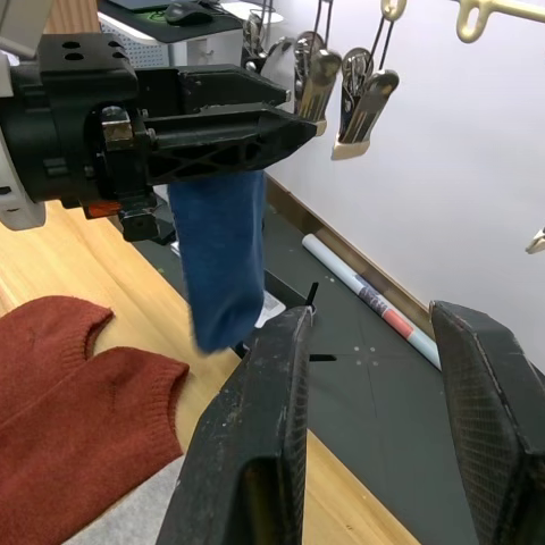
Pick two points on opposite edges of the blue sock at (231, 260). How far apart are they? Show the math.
Physical size ≈ 4.6 cm
Edges: (183, 269), (261, 255)
Apparent size = √((261 − 183)² + (269 − 255)²) = 79 px
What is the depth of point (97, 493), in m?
0.256
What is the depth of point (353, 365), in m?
1.093
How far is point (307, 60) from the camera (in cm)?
19.1
